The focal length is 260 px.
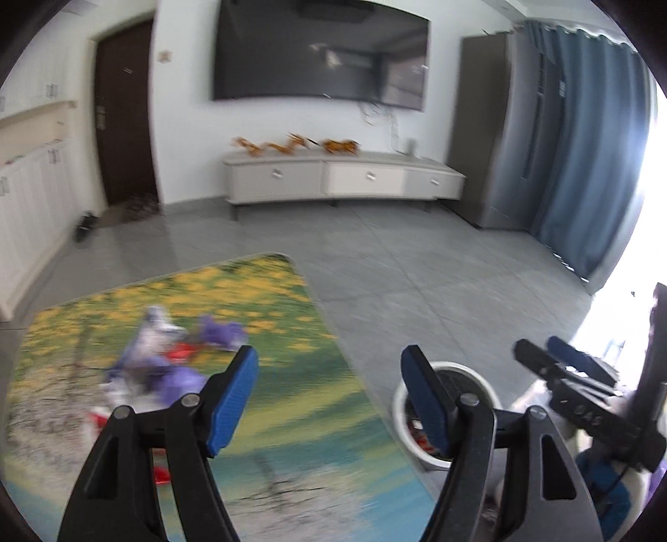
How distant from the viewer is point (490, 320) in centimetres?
101.0

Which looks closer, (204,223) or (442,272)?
(442,272)

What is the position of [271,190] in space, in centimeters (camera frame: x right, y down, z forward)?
(-37.5, -57.8, 153.8)

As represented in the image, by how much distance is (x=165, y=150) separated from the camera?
1.39m

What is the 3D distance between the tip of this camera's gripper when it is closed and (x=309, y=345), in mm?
179

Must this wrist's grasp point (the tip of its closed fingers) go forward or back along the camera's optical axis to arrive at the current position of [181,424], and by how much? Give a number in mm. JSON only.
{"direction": "back", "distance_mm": 72}

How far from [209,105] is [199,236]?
923 millimetres

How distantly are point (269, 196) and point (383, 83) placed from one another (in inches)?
47.38

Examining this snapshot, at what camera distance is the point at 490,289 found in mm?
1194

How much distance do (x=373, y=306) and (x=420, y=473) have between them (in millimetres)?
871

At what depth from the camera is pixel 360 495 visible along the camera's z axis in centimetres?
16.7

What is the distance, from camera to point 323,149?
5.456ft

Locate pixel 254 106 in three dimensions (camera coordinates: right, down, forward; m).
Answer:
(-0.511, -1.184, 1.389)

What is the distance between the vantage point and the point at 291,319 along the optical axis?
0.34 metres

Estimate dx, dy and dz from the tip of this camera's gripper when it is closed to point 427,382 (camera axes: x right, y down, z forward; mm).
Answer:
(36, 2, -47)

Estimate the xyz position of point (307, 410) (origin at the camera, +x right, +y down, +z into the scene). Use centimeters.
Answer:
(-2.4, 13.1, 23.6)

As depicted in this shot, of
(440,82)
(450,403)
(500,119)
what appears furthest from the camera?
(440,82)

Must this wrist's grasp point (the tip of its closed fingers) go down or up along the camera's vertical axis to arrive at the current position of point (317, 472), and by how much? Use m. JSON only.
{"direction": "down", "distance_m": 0.137}

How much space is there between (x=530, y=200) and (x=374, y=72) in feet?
5.65

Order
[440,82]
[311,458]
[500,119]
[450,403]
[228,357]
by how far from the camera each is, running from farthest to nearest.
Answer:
[440,82] → [500,119] → [228,357] → [311,458] → [450,403]

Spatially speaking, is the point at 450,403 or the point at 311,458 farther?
the point at 311,458

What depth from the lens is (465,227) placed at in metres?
1.82

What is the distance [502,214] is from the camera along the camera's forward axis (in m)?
1.76

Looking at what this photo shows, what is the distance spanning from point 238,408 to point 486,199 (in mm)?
2121

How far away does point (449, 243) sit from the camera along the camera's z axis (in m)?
1.57

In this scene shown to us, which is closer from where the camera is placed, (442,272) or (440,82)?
(442,272)

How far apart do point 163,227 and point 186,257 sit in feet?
1.71
